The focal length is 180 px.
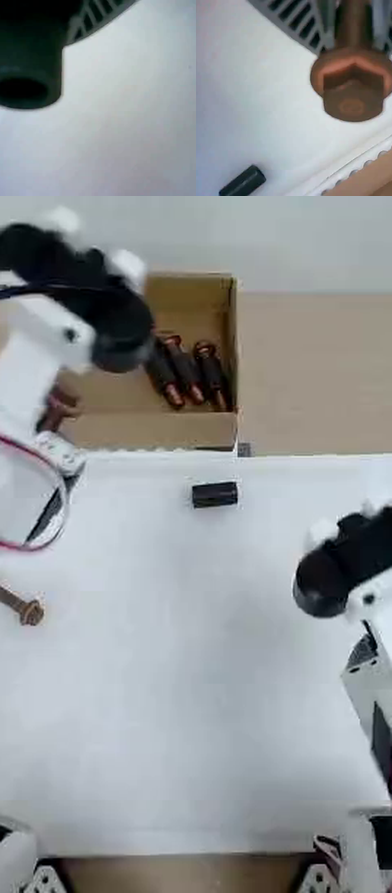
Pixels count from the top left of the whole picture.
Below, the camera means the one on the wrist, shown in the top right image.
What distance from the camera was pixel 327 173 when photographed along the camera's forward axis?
322mm

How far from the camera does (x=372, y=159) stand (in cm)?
30.4

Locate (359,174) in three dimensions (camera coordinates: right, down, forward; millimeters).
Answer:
(110, 128, 304)

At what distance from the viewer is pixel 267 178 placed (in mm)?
351

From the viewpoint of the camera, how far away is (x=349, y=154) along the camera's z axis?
1.049ft

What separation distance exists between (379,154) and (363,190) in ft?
0.209

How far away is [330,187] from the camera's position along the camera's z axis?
1.028 ft

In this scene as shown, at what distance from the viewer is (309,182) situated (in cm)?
32.7

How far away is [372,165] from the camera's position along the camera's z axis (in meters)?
0.301

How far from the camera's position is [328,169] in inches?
12.73

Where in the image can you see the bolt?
[353,81]

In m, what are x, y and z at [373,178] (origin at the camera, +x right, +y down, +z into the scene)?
(0.130, 0.132, 0.296)
